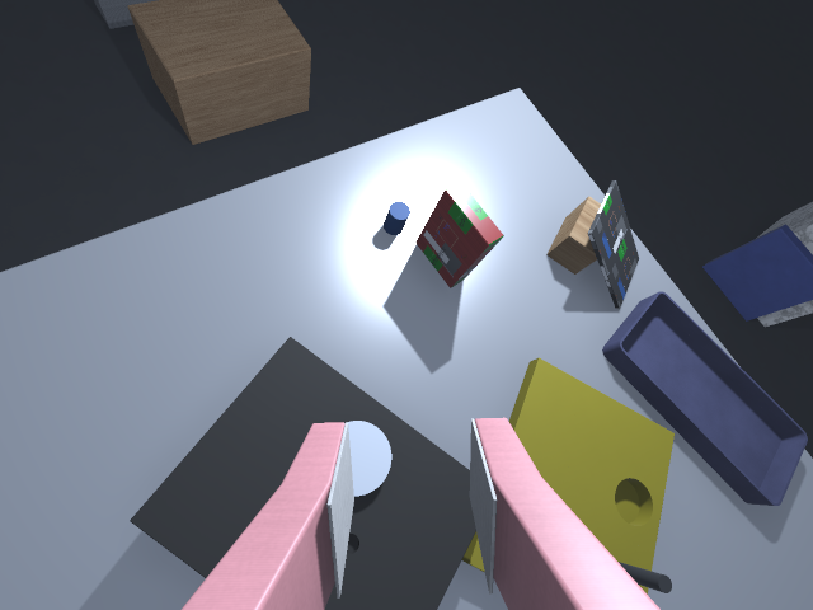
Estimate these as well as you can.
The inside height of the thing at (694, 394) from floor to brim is 2.4cm.
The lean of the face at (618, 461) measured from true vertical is 90°.
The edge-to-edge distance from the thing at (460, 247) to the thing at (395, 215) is 1.8cm.
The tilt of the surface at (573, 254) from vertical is 0°.
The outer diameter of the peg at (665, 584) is 1.2cm.
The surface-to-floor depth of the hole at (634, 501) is 1.6cm.
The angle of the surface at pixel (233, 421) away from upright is 90°.
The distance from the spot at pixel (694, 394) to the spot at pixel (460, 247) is 31.2cm.
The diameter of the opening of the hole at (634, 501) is 4.0cm.
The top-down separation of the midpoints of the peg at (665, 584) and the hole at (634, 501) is 5.8cm.
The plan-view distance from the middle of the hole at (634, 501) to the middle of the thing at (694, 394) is 15.3cm.
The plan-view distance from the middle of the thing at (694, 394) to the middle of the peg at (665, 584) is 20.9cm.
